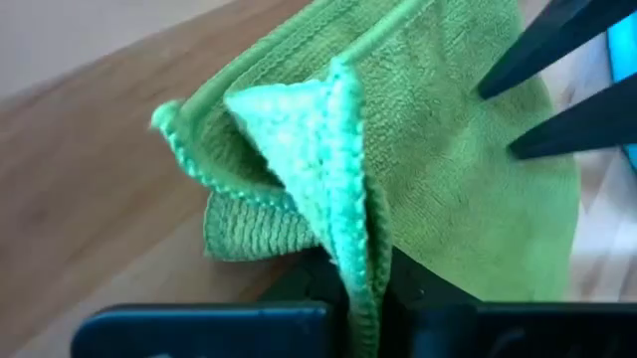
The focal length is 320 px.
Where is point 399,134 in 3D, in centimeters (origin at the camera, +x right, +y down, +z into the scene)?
(2.9, -1.8, 12.0)

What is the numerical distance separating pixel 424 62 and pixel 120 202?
11.7 centimetres

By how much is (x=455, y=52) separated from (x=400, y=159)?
0.062m

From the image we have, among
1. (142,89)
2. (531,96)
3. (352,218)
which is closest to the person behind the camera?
(352,218)

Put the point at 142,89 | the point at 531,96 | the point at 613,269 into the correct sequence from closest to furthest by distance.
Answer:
1. the point at 142,89
2. the point at 531,96
3. the point at 613,269

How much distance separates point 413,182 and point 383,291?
6.8 cm

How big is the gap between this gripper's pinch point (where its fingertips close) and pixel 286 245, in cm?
2.9

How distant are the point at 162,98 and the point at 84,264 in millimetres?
46

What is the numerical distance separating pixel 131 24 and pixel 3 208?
55mm

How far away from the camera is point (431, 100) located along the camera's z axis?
0.429 ft

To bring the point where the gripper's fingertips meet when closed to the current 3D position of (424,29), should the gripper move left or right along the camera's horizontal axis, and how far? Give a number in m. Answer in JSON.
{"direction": "right", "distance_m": 0.032}

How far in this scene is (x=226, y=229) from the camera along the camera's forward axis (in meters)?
0.088

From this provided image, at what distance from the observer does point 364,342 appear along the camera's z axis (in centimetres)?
7.0

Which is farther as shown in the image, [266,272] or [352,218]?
[266,272]

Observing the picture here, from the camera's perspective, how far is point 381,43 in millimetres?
116

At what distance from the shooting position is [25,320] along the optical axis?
0.231 feet

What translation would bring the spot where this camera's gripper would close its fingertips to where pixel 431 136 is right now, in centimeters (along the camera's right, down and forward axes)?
(3.5, -3.8, 2.3)

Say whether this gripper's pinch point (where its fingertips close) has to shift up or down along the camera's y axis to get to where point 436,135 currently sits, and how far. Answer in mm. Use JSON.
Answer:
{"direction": "up", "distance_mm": 38}

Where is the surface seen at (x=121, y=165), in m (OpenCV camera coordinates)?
(-0.051, -0.004, 0.082)

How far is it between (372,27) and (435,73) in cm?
3.4

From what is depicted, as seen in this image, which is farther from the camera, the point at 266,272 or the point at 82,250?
the point at 266,272

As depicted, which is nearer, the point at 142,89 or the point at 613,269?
the point at 142,89

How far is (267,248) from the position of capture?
88 mm

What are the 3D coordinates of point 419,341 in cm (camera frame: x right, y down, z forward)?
(1.6, 2.5, 5.1)

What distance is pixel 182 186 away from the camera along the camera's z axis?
0.291 ft

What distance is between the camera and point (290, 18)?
10.8 cm

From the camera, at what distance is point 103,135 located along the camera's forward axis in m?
0.081
